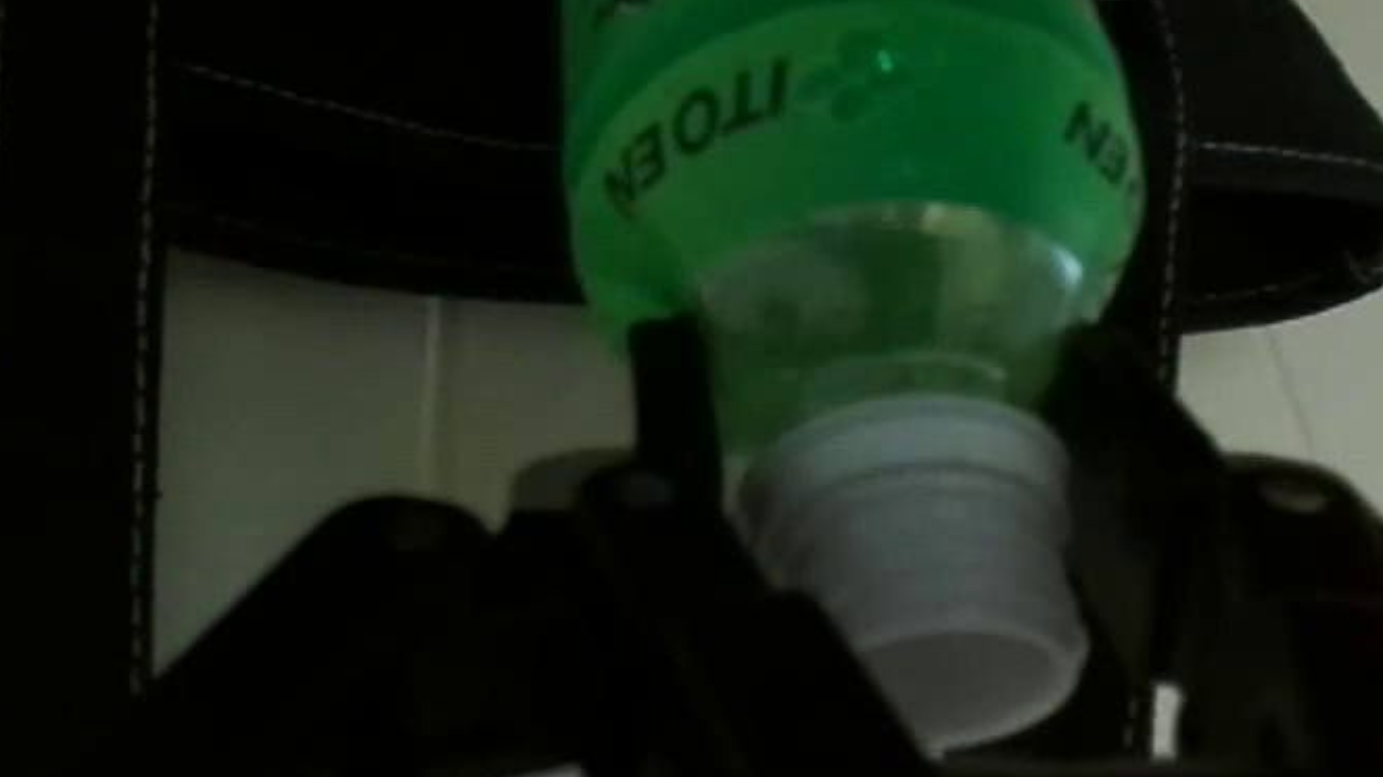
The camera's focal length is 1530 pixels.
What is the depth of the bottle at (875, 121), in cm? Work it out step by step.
Real size ≈ 6.2 cm
Opposite edges: (566, 130), (1130, 114)
Apparent size = √((1130 - 566)² + (130 - 114)²) = 564 px
Depth = focal length · real size / apparent size = 1530 · 6.2 / 564 = 16.8 cm
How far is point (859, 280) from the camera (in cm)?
15.6
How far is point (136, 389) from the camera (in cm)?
24.3
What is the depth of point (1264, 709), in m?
0.10
